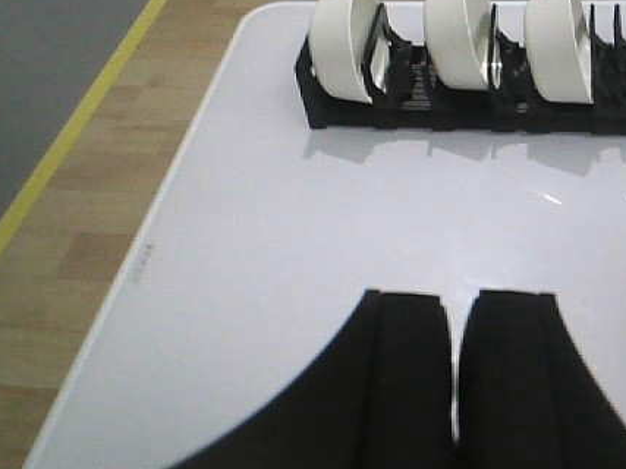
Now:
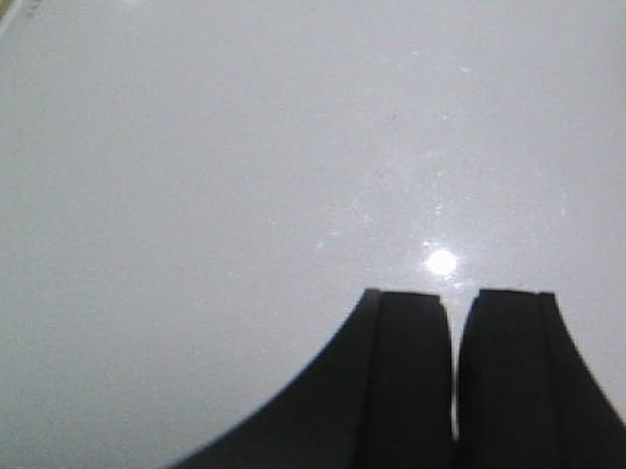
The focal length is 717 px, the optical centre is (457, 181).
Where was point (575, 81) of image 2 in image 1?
[593, 359]
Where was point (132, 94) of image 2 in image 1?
[225, 366]
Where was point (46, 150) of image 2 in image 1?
[156, 423]
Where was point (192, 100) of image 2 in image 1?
[273, 373]
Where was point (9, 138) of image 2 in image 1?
[127, 410]
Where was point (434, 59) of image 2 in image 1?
hidden
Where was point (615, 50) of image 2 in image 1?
out of view
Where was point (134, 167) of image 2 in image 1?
hidden
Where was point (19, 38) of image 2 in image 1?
[133, 305]
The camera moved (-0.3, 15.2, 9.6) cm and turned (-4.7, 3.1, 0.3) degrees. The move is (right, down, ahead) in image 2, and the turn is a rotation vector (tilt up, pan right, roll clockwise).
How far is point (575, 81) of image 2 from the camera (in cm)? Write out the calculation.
Match in image 1: (593, 359)
Lens distortion: small
Corrected for the turn = (593, 359) rotated by (4.7, -3.1, -0.3) degrees = (552, 296)
Disparity in y = 296 - 81 = 215 px
Pixels from centre = 296 - 181 = 115 px
Depth = (focal length * move down - pixels from centre * move ahead) / disparity = (717 * 15.2 - 115 * 9.6) / 215 = (10898.4 - 1104) / 215 = 9794.4 / 215 = 45.6 cm
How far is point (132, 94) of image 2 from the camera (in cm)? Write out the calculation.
Match in image 1: (225, 366)
Lens distortion: small
Corrected for the turn = (225, 366) rotated by (4.7, -3.1, -0.3) degrees = (187, 309)
Disparity in y = 309 - 94 = 215 px
Pixels from centre = 309 - 181 = 128 px
Depth = (focal length * move down - pixels from centre * move ahead) / disparity = (717 * 15.2 - 128 * 9.6) / 215 = (10898.4 - 1228.8) / 215 = 9669.6 / 215 = 45.0 cm
